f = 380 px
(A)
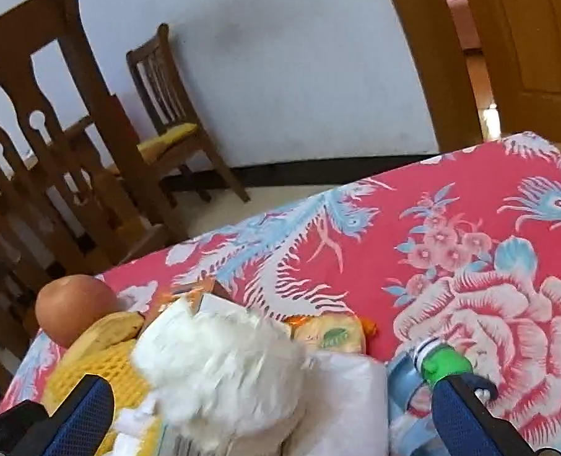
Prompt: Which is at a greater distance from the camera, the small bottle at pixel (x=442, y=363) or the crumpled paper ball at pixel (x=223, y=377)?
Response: small bottle

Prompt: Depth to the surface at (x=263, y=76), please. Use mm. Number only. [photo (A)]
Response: 1425

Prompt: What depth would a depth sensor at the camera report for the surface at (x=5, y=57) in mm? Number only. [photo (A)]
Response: 363

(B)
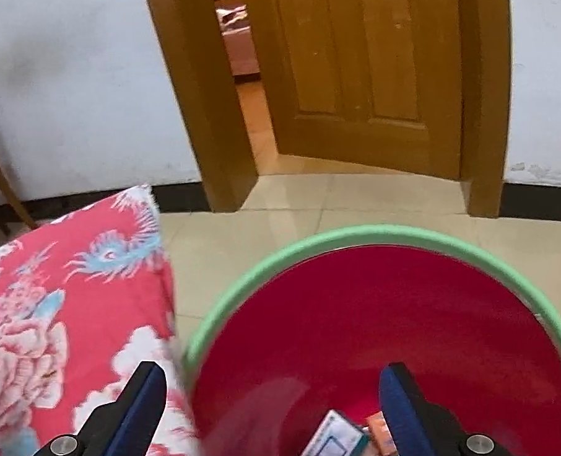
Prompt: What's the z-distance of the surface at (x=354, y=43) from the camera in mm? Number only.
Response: 1194

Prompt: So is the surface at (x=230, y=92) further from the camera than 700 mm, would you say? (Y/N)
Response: Y

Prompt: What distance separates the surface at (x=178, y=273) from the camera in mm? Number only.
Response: 1151

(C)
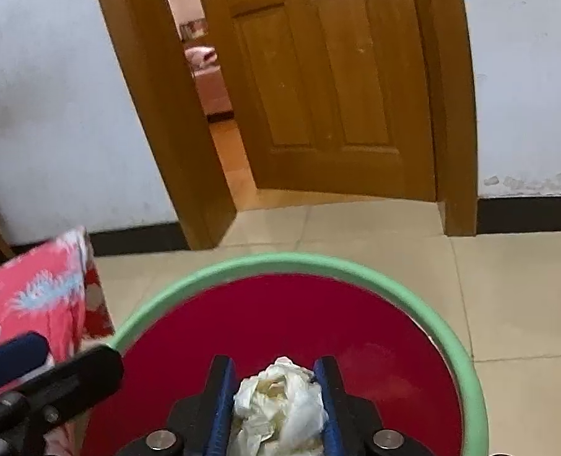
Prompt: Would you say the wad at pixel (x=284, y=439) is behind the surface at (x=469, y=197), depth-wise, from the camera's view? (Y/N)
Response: N

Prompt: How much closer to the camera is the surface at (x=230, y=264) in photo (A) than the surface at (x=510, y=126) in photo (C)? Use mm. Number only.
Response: 569

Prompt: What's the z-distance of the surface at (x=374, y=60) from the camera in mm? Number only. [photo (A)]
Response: 1111

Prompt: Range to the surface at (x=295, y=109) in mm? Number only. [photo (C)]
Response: 1383

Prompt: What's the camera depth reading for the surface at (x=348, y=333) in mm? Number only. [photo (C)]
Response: 255

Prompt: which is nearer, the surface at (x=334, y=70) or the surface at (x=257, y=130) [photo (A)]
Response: surface at (x=334, y=70)

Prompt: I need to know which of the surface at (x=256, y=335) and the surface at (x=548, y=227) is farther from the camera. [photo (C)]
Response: surface at (x=548, y=227)

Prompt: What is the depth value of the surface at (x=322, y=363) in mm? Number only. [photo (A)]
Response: 135

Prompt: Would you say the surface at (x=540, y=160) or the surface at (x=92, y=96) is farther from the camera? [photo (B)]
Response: surface at (x=92, y=96)

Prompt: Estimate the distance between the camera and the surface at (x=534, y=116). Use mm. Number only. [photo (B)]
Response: 865

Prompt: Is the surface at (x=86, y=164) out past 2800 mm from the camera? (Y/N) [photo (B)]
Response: N

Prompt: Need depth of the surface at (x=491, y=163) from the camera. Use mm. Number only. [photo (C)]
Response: 964

